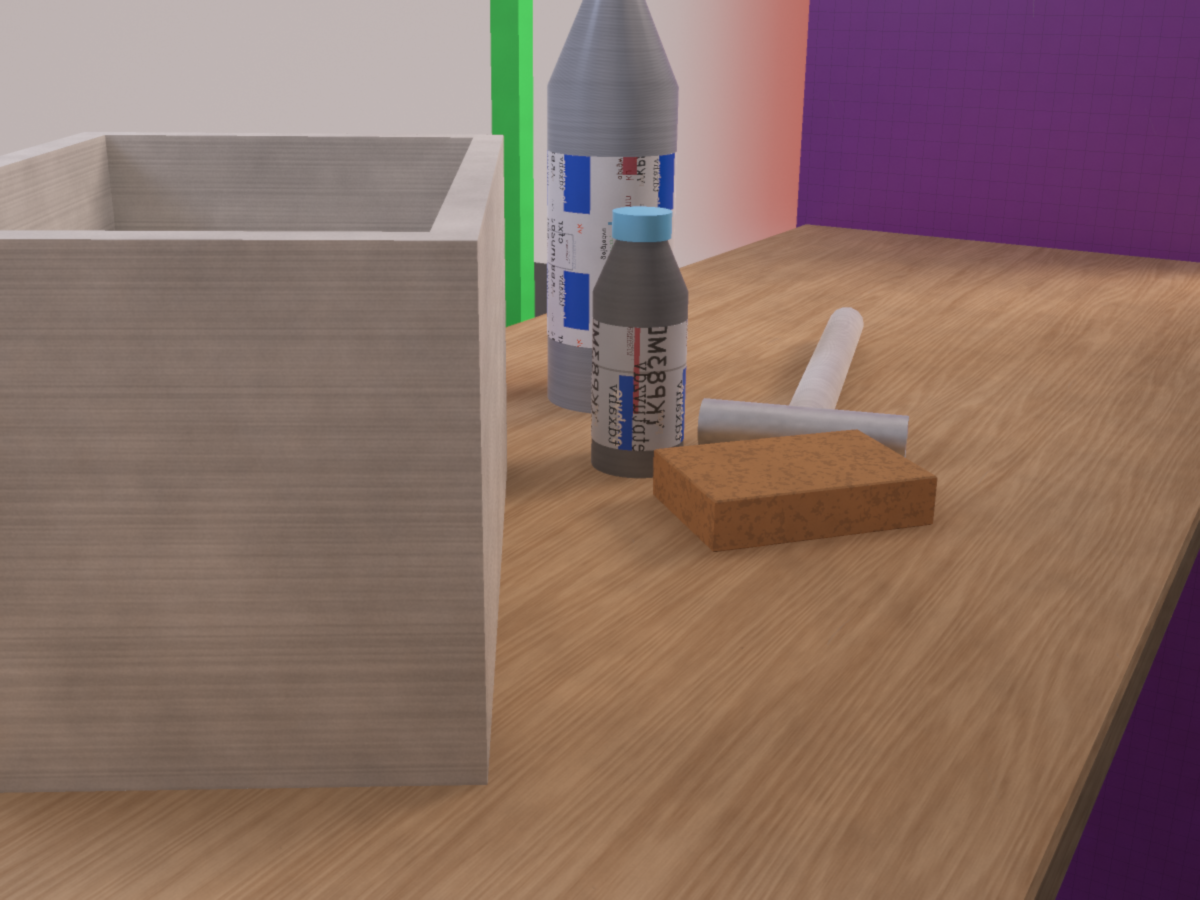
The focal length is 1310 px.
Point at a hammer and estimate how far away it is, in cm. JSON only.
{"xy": [807, 400], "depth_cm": 72.2}
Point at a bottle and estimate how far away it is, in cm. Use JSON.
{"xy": [638, 346], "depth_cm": 65.2}
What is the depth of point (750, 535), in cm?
58.7
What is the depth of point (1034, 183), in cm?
133.0
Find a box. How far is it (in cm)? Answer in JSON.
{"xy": [792, 489], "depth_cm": 59.1}
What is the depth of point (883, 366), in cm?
89.0
